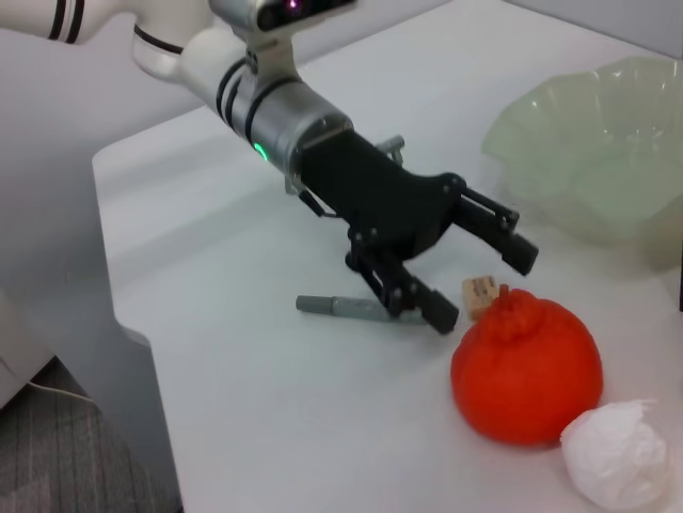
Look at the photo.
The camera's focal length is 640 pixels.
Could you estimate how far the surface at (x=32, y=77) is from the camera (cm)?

Roughly 80.7 centimetres

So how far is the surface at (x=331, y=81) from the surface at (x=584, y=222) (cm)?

Roughly 47.7 centimetres

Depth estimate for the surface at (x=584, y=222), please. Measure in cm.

Roughly 46.6 centimetres

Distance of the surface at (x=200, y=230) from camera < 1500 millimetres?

Yes

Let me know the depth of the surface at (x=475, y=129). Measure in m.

Roughly 0.656 metres

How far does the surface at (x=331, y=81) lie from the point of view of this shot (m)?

Roughly 0.851 metres

